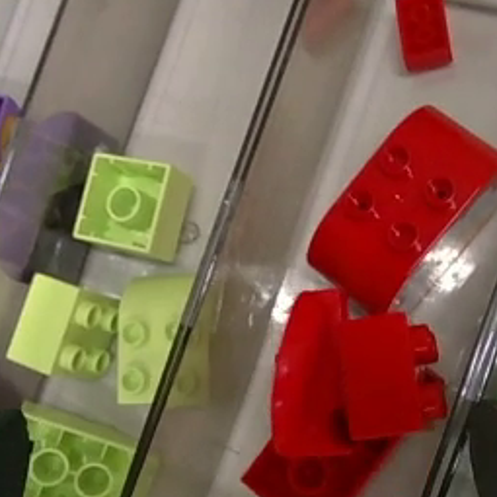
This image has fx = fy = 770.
### need width of the green studded plastic brick near x=135, y=203
Use centimeters. Roughly is fine. Answer in JSON.
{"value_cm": 4}

### Roughly how long would you say the red lego near x=433, y=168 is? Use centimeters. Roughly is fine. Answer in JSON.
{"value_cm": 6}

### How far apart are the green studded plastic brick near x=135, y=203 and the red lego near x=433, y=168 in real space, point to point? Use centimeters. Roughly is fine. Answer in JSON.
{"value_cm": 11}

### Is the breadth of the red lego near x=433, y=168 smaller than 6.8cm? Answer in JSON.
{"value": true}

### How far back from the lens is the small red plastic brick near x=420, y=12? Use centimeters. Roughly is fine. Answer in JSON.
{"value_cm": 26}

### Of the two, the green studded plastic brick near x=135, y=203 and the red lego near x=433, y=168, which is closest to the camera? Answer in JSON.
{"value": "red lego"}

